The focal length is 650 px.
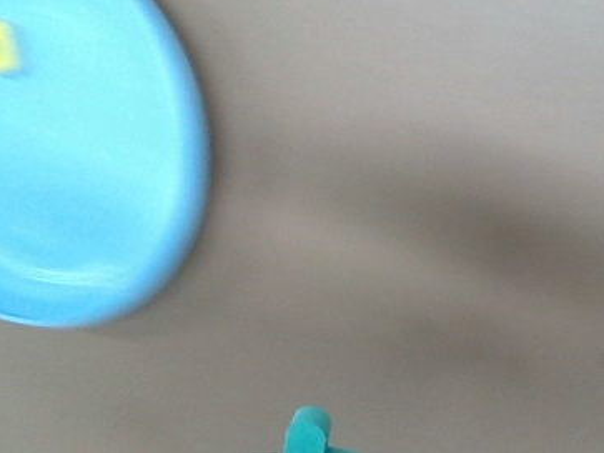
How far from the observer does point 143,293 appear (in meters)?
0.353

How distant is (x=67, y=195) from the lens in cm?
34.4

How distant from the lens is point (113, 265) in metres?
0.340

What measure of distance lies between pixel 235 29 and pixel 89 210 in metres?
0.119

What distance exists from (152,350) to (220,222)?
0.087 metres

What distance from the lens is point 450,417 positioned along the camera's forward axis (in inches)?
12.54

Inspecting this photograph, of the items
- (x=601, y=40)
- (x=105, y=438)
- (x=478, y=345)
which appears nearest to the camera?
(x=601, y=40)

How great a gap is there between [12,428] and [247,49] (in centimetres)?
27.3

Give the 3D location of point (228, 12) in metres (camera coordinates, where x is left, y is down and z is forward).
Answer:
(0.033, -0.098, 0.304)

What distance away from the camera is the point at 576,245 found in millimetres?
280

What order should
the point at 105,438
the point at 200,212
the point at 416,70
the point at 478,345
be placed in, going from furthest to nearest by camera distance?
the point at 105,438, the point at 200,212, the point at 478,345, the point at 416,70

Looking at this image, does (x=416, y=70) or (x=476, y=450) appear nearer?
(x=416, y=70)

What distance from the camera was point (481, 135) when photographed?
0.282 metres

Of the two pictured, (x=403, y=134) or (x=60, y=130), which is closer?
(x=403, y=134)

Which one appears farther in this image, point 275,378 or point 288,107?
point 275,378

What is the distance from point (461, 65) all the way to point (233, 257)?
0.477 feet

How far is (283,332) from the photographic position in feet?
1.098

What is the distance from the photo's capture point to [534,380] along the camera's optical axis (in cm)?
30.1

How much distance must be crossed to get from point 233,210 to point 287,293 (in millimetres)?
49

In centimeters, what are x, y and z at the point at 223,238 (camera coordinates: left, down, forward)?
(3.9, 0.6, 33.2)

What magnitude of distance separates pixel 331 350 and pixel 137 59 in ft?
0.556

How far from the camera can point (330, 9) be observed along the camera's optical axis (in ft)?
0.948

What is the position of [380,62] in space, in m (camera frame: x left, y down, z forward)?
(-0.035, -0.073, 0.288)
